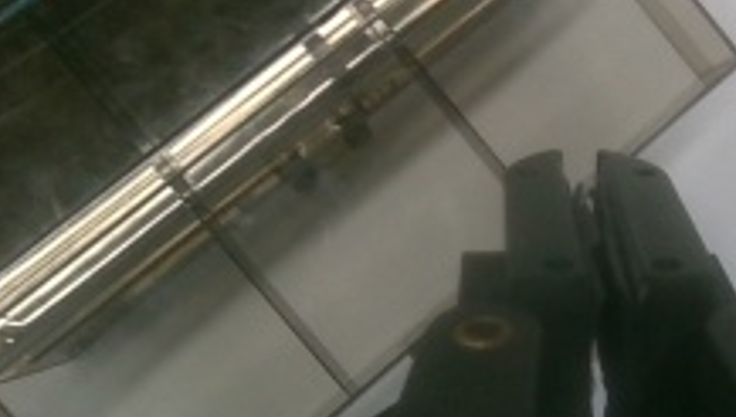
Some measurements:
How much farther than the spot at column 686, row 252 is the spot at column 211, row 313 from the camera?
20.9 cm

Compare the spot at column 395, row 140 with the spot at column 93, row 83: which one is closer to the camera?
the spot at column 93, row 83

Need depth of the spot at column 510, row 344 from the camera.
7.1 cm

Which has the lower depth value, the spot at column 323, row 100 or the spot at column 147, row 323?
the spot at column 323, row 100

